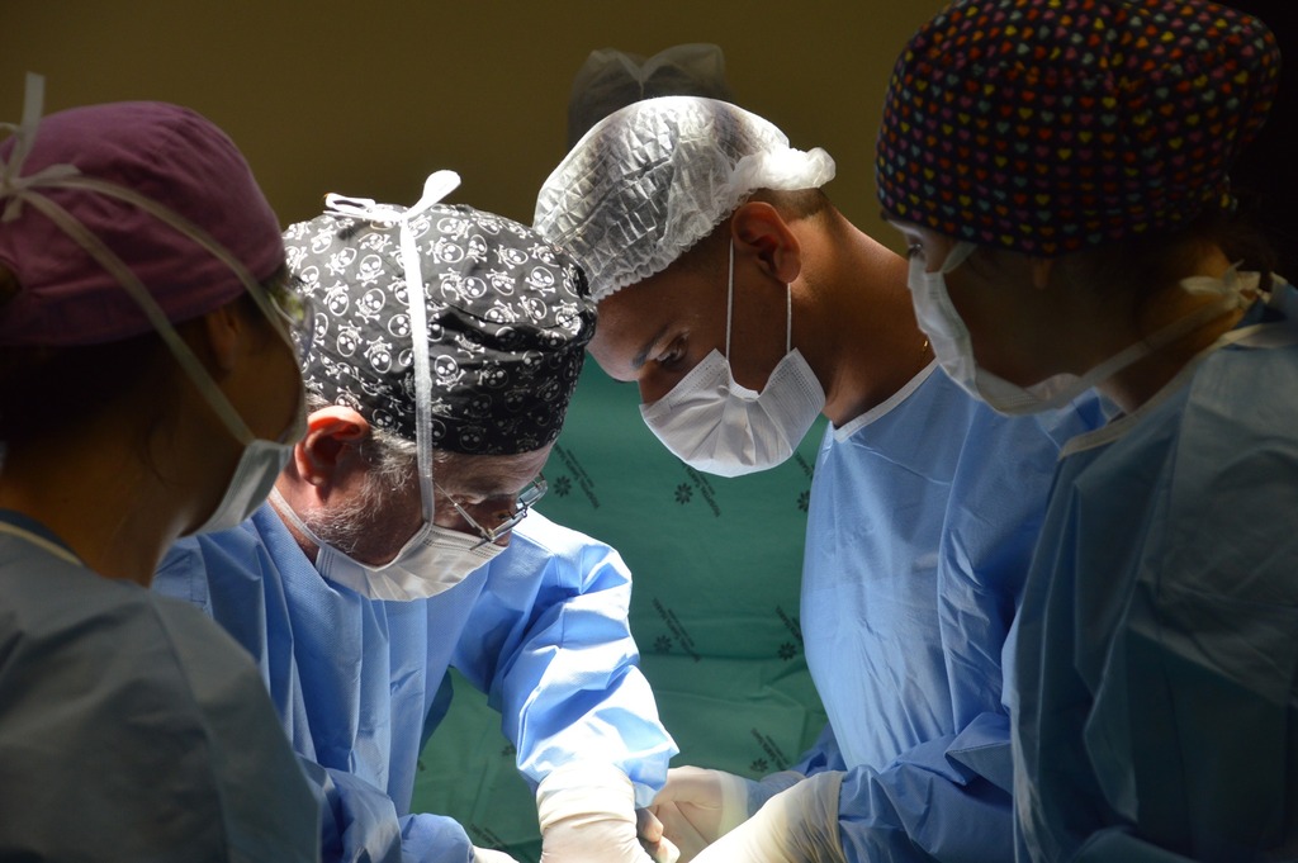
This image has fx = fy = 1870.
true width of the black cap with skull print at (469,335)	21.5 cm
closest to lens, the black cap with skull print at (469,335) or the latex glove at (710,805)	the black cap with skull print
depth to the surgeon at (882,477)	144.7 cm
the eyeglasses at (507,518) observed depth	138.8 cm
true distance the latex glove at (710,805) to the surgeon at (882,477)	34.4 cm
